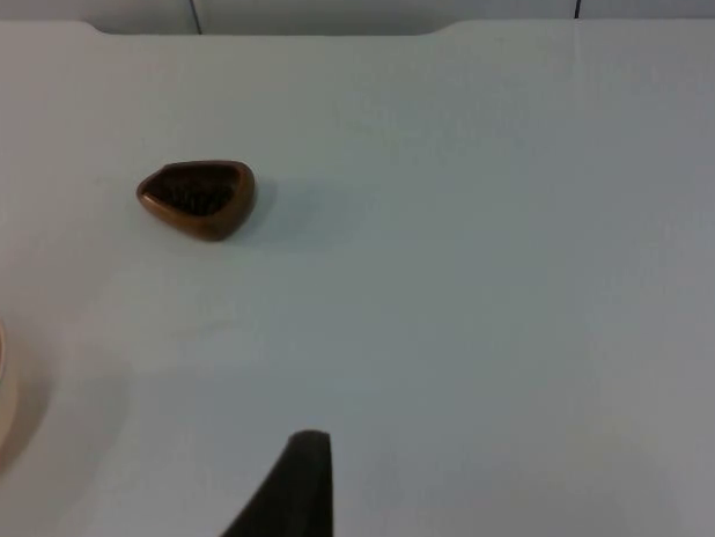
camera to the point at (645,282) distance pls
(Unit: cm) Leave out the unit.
48.4
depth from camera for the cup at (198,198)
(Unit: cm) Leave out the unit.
55.6
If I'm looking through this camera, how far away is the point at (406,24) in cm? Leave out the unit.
74.0
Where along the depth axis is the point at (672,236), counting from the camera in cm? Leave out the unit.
51.0
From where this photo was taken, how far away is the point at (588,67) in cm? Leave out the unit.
65.6
